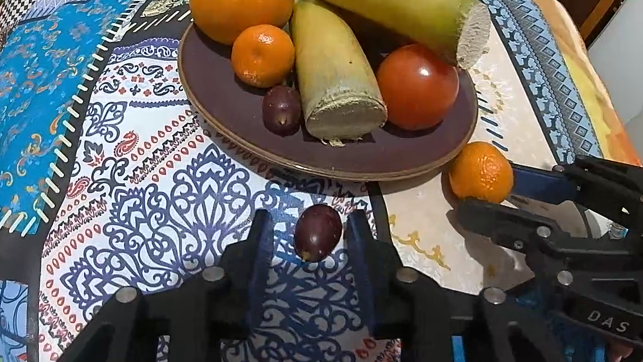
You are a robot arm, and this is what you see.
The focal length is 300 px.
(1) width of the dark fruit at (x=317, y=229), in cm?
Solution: I'd put it at 1.9 cm.
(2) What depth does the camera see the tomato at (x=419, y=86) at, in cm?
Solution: The depth is 13.6 cm.
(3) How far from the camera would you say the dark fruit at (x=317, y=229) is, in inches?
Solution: About 4.5 in.
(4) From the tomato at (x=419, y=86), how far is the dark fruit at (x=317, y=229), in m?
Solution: Best guess: 0.082 m.
